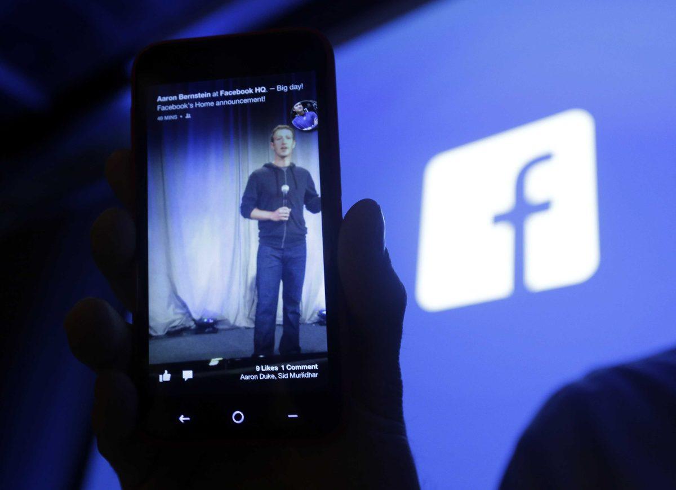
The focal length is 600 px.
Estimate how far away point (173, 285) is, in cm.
18.7
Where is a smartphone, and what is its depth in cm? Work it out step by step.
Pixel: (236, 236)
Edges: (236, 36), (240, 436)
Size in the image = √((240 - 236)² + (436 - 36)²) = 400 px
Actual size ≈ 12.4 cm
Distance = focal length × actual size / size in the image = 600 × 12.4 / 400 = 18.6 cm
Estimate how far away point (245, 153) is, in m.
0.188
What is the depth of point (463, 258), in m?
0.252
